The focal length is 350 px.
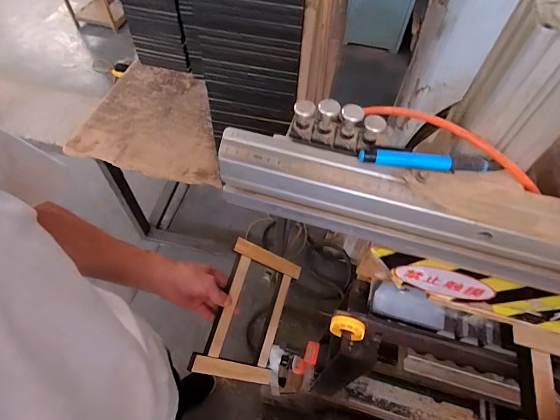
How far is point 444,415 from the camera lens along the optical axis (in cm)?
84.7

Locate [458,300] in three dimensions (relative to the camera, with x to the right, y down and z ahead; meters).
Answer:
(0.209, 0.106, 0.411)

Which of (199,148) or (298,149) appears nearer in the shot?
(298,149)

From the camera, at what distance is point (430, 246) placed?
34.6cm

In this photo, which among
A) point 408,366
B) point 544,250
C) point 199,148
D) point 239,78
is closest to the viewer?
point 544,250

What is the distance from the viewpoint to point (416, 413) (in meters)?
0.861

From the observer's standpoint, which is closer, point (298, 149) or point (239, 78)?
point (298, 149)

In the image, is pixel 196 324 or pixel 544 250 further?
pixel 196 324

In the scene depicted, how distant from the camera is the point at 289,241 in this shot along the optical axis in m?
1.771

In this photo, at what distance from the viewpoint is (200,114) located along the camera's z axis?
1228 millimetres

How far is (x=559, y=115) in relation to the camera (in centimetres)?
26.0

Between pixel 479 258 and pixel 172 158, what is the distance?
93.4cm

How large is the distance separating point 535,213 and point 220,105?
62.2 cm

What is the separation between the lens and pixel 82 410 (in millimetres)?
251

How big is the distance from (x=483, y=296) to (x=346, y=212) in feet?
0.623

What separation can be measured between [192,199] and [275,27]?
4.295 feet

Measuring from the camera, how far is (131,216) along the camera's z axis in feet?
4.502

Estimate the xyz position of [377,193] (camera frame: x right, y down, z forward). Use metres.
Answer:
(0.086, -0.015, 0.308)

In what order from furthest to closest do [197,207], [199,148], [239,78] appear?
[197,207], [199,148], [239,78]

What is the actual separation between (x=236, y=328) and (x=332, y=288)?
47.5 cm

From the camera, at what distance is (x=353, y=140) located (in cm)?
32.1

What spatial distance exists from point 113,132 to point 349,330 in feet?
3.313

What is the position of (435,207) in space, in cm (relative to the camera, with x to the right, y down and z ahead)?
(13.2, -0.2, 29.8)
